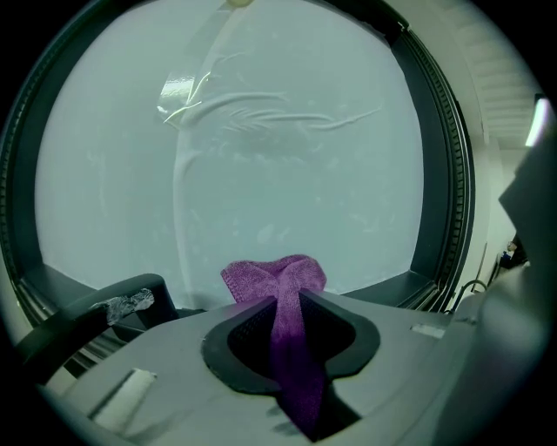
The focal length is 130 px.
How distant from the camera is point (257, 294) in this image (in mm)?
100

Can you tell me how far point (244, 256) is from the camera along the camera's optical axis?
111 millimetres

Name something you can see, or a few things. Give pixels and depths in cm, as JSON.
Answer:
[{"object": "purple cloth", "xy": [277, 281], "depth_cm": 10.5}]

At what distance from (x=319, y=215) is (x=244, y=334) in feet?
0.36

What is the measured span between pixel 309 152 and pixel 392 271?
0.765 ft

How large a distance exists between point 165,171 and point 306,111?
134 millimetres

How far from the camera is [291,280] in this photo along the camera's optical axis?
106 mm

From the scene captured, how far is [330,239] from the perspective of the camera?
0.426 feet

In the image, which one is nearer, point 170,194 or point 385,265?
point 170,194

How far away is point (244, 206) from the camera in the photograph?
10.3cm

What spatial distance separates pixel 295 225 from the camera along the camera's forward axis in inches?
4.61

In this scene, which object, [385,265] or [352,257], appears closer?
[352,257]

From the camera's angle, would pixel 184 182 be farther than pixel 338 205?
No

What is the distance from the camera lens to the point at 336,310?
66 millimetres

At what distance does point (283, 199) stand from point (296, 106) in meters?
0.09

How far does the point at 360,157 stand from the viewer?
124mm

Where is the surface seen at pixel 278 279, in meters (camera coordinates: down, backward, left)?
(0.046, -0.106, 0.001)

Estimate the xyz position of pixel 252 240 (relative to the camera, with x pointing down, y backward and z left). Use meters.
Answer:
(0.014, -0.110, 0.022)
